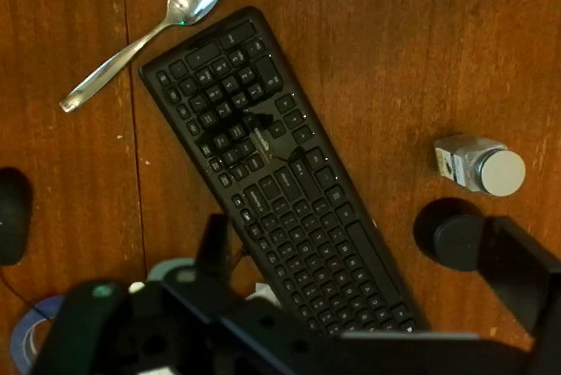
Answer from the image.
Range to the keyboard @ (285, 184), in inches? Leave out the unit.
19.5
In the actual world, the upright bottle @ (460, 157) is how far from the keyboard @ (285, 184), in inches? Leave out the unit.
6.9
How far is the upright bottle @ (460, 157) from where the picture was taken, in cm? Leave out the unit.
44.8
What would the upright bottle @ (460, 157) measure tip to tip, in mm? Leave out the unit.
93
